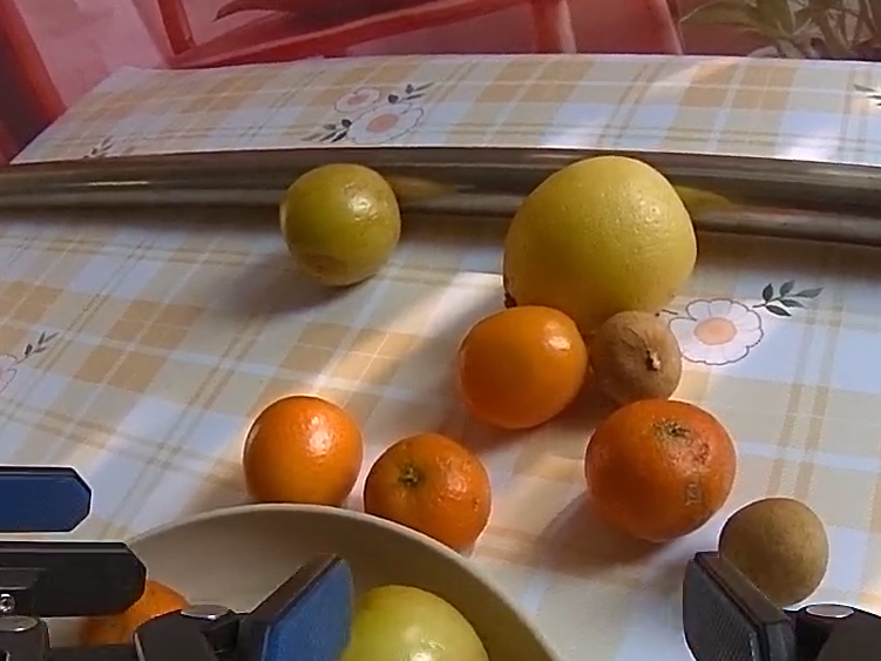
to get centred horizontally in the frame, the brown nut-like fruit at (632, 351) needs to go left.
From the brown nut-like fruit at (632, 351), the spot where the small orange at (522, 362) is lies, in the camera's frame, 3.2 centimetres to the left, 0.3 centimetres down and 0.2 centimetres forward.
